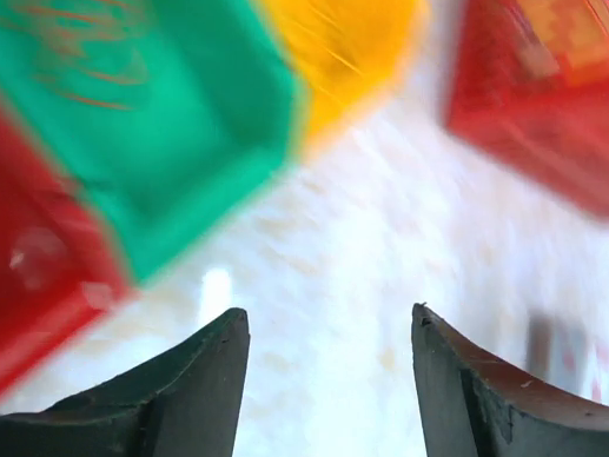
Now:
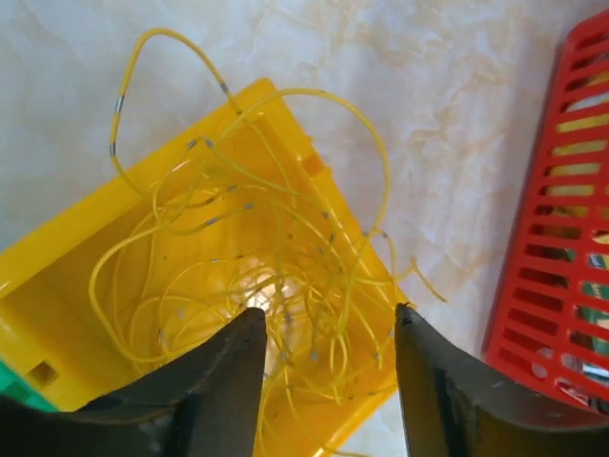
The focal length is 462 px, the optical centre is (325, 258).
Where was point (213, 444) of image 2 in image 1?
on the gripper
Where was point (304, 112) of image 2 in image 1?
out of view
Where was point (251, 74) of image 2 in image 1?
out of view
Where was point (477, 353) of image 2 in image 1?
[436, 115]
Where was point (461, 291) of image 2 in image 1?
[420, 58]
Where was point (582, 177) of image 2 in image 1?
out of view
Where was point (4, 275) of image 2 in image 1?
out of view
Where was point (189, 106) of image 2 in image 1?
out of view
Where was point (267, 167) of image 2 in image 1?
out of view
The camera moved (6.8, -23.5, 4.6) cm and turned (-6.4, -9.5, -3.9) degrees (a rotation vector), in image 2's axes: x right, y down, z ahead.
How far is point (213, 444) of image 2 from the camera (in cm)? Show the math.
Same point in image 1: it moves with the camera, so can't triangulate
Depth by eye ≈ 9.2 cm
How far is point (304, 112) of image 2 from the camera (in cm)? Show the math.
Same point in image 1: out of view, so can't triangulate
Depth by eye ≈ 24.8 cm
